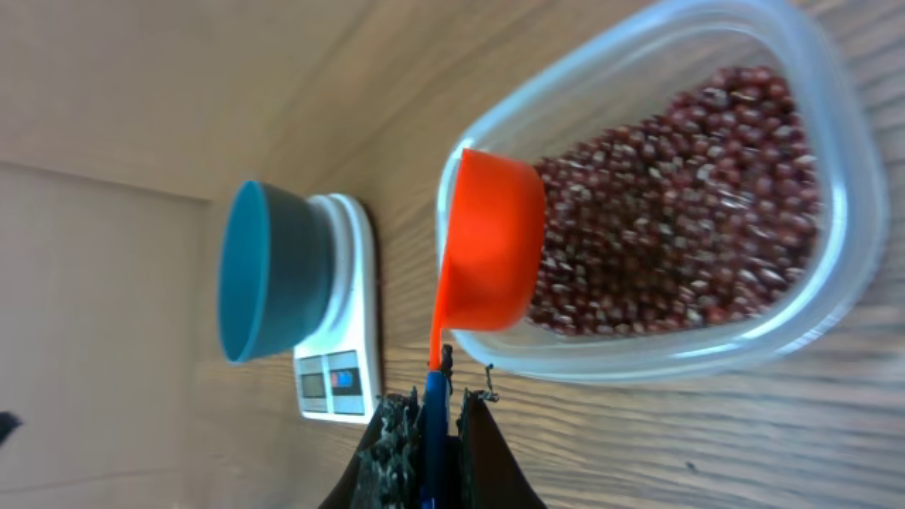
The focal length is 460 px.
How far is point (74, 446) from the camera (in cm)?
92.8
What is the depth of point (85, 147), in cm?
81.5
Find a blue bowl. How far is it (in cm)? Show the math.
Pixel: (277, 246)
Endpoints: (270, 353), (282, 190)
Apparent span = √((282 − 270)² + (353 − 190)²) = 163 px
Physical span ≈ 13.8 cm
Distance from the camera = focal length × physical span / apparent span = 460 × 13.8 / 163 = 38.9 cm
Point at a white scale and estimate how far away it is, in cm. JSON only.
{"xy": [337, 354], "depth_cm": 42.4}
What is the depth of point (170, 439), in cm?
102.9
